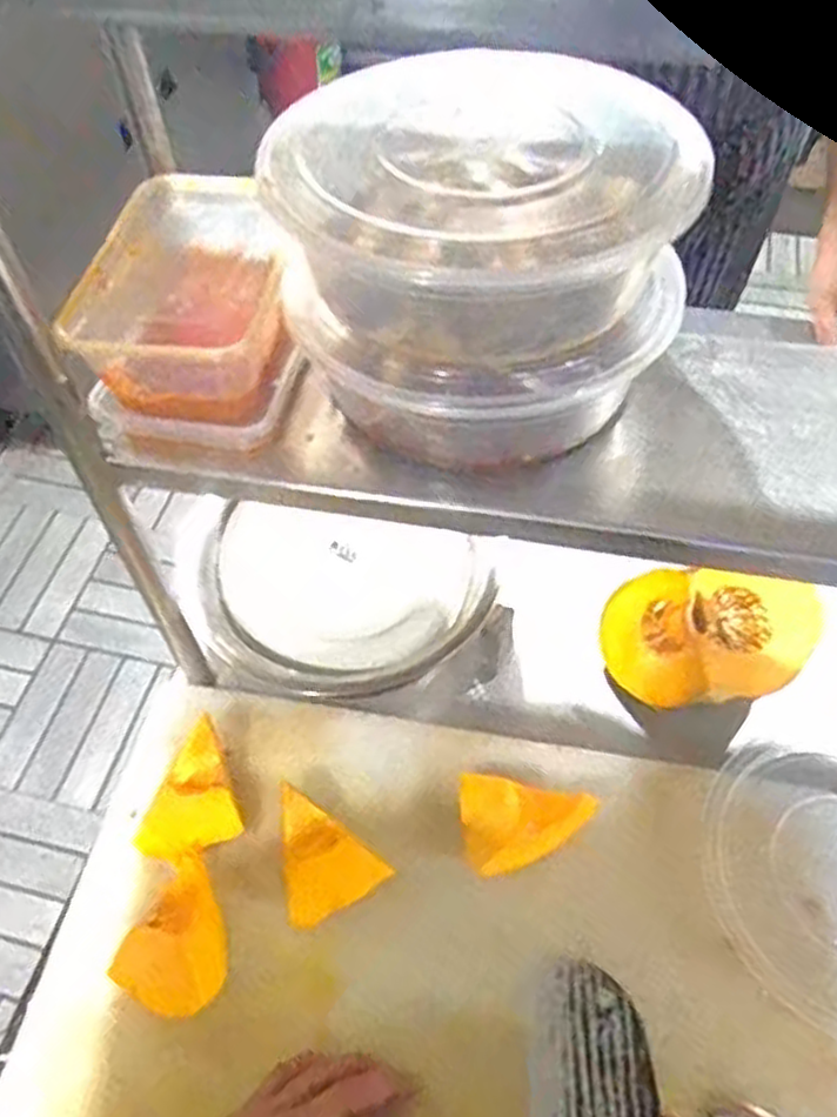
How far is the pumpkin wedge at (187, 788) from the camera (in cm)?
70.1
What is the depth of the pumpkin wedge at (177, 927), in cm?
62.7
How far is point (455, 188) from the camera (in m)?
0.47
